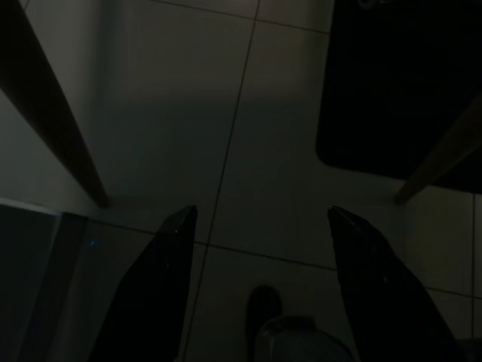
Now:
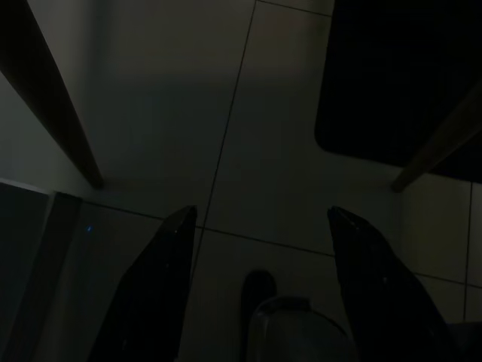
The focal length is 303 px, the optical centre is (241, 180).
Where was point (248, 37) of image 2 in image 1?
[249, 55]
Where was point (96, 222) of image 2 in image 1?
[102, 240]
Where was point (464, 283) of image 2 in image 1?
[471, 295]
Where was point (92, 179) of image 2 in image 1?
[97, 198]
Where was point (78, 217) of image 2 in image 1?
[84, 236]
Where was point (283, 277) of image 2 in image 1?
[288, 292]
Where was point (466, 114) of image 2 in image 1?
[464, 130]
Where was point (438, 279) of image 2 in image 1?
[444, 292]
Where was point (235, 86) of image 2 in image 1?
[236, 103]
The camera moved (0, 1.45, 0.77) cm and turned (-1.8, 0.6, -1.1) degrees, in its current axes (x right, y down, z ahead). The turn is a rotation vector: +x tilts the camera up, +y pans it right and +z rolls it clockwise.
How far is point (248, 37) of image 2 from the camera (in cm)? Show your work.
Same point in image 1: (249, 55)
Lens distortion: small
Corrected for the turn = (249, 55) rotated by (1.8, -0.6, 1.1) degrees = (248, 44)
Parallax in y = 44 - 37 = 7 px, too small to triangulate
Depth ≈ 74.4 cm
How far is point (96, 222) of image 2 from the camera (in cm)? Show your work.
Same point in image 1: (102, 240)
Lens distortion: small
Corrected for the turn = (102, 240) rotated by (1.8, -0.6, 1.1) degrees = (98, 228)
Parallax in y = 228 - 222 = 6 px, too small to triangulate
Depth ≈ 63.8 cm
